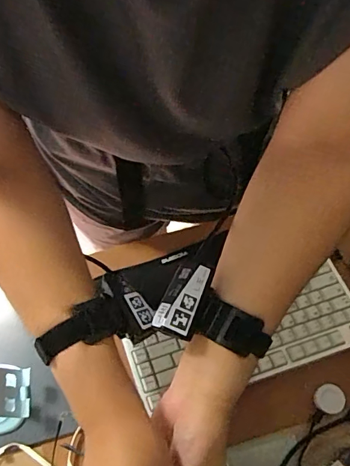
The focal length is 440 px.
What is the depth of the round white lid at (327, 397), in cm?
56.6
